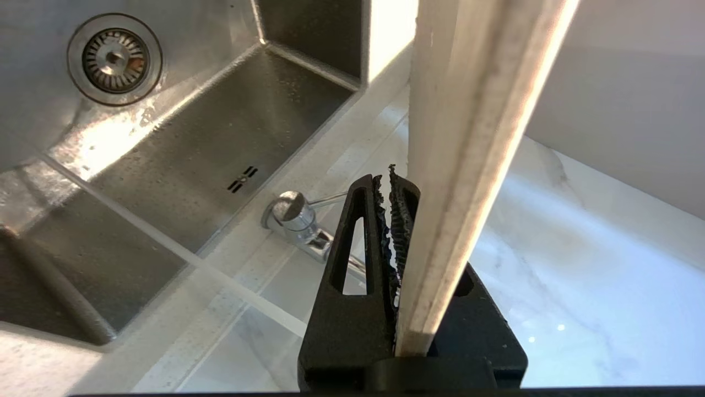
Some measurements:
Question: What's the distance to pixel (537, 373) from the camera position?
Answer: around 18.6 inches

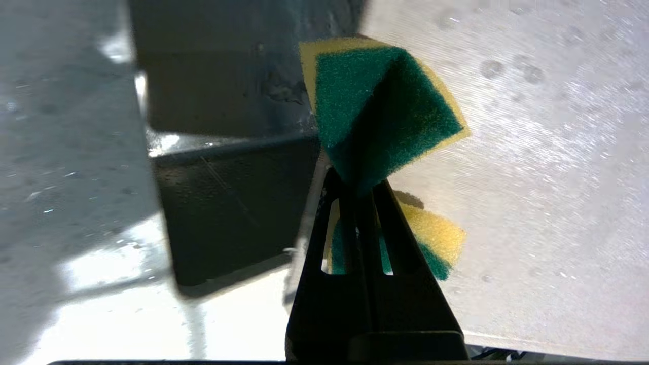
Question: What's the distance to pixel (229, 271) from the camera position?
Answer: around 8.5 inches

